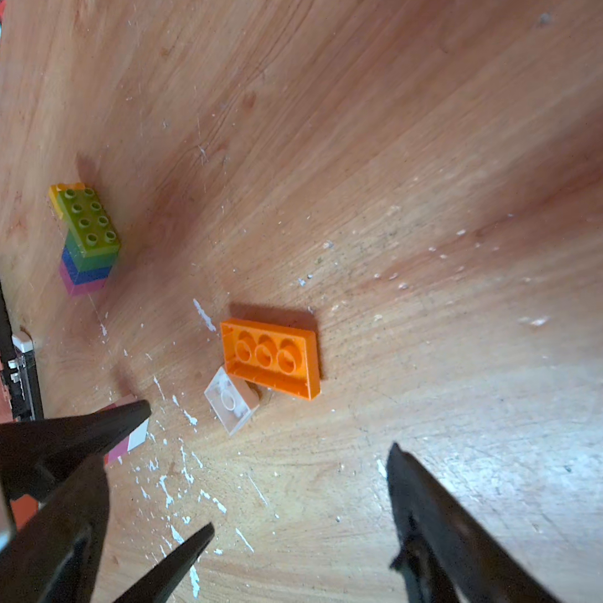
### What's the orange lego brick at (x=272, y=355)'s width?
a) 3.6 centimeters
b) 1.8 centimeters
a

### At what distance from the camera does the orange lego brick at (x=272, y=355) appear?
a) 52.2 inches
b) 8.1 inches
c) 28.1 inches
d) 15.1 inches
b

